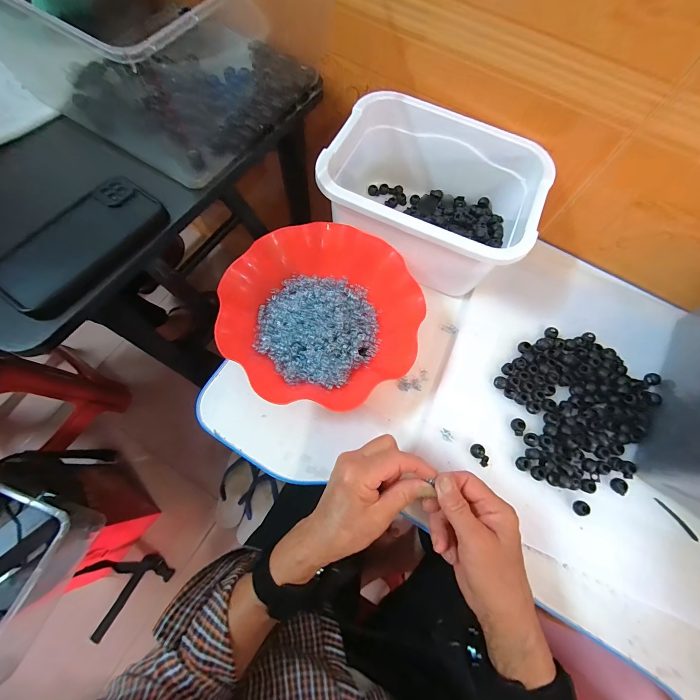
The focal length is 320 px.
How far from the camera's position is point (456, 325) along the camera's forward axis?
0.43 meters

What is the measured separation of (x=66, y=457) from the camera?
0.84m

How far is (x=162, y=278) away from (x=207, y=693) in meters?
0.47

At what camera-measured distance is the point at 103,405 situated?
1.00m

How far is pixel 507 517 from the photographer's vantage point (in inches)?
11.19

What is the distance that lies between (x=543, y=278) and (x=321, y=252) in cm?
31.1

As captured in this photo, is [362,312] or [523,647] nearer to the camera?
[523,647]

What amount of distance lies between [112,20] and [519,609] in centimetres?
86.9

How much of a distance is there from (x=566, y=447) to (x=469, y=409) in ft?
0.36

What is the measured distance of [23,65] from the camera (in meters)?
0.40

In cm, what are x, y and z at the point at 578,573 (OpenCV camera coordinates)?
(24.2, 23.7, 34.2)

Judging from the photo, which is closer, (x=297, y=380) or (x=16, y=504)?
(x=297, y=380)

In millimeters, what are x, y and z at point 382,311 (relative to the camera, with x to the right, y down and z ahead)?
(43, -50, 421)

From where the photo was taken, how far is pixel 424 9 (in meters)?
0.36

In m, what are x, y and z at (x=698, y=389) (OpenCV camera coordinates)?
(0.374, 0.043, 0.346)

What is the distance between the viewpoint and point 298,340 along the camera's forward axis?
37.3 cm

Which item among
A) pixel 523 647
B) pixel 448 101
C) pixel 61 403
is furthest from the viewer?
pixel 61 403

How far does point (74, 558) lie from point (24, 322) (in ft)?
1.74

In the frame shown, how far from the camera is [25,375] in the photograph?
73.4 cm

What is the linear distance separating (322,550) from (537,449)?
259 millimetres

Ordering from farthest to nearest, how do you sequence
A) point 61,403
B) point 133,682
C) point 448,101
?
1. point 61,403
2. point 448,101
3. point 133,682

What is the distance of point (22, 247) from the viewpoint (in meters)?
0.32
